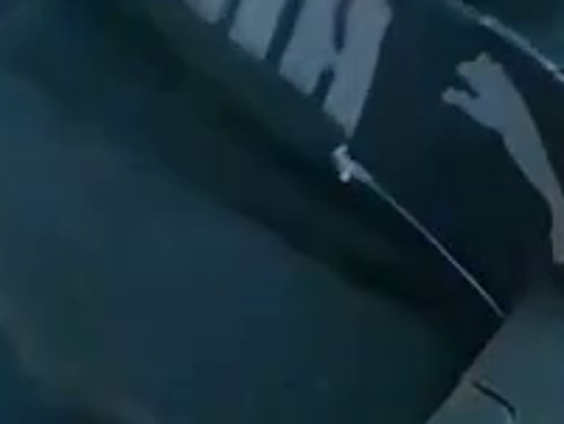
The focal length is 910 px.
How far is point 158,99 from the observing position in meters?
0.177

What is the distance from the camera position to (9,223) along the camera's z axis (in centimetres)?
18.1

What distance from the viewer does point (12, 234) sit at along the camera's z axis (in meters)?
0.180

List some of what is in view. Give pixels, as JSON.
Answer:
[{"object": "lettered waistband", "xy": [551, 217]}]

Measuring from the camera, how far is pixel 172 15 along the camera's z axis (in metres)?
0.174

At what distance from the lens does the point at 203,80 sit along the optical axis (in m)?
0.172

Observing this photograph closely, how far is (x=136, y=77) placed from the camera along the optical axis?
180 millimetres

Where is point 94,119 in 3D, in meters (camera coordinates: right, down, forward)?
(-0.034, -0.018, 0.183)

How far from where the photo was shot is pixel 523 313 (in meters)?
0.088

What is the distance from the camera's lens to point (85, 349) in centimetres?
17.0

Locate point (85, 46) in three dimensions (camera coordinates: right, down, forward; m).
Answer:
(-0.036, -0.032, 0.186)
